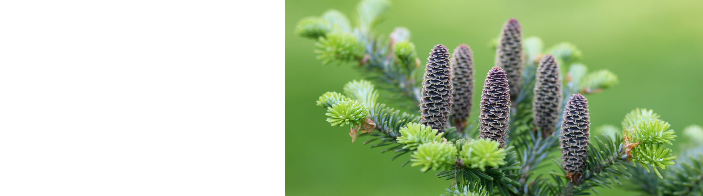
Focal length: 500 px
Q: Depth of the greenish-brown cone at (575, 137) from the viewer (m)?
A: approx. 0.315 metres
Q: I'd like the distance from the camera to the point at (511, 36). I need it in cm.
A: approx. 39.6 centimetres
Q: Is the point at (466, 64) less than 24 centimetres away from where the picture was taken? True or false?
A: false
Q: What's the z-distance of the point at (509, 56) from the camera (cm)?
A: approx. 39.5 centimetres
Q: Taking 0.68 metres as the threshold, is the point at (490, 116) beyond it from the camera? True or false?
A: false
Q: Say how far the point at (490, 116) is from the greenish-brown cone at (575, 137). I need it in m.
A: approx. 0.063 metres
